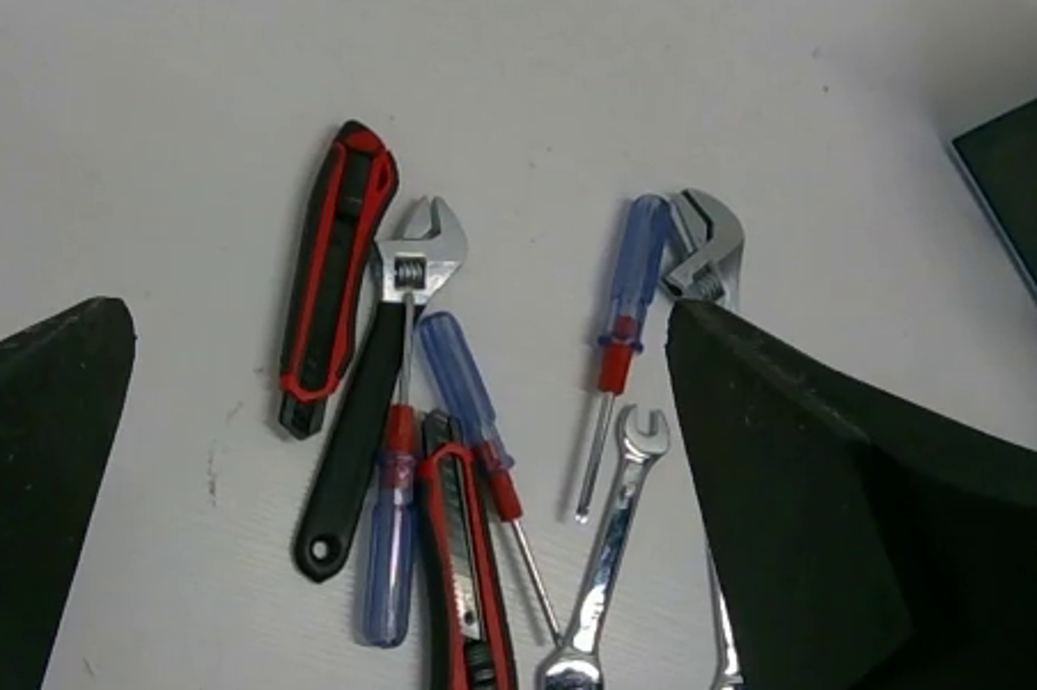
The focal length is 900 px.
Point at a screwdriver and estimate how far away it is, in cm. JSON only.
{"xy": [443, 345], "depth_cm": 42.8}
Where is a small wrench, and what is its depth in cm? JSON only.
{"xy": [572, 670], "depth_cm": 40.7}
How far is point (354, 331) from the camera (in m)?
0.415
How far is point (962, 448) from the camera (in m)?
0.084
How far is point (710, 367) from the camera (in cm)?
12.8
